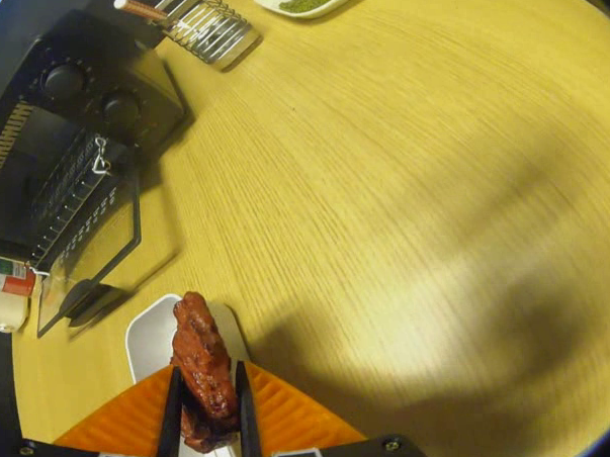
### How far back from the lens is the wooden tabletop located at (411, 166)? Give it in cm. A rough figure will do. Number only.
17

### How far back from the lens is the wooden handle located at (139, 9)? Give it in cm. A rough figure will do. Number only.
19

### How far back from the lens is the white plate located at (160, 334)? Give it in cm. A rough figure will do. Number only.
19

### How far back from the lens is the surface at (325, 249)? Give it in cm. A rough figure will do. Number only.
19

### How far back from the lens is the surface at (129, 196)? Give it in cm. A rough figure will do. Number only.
25

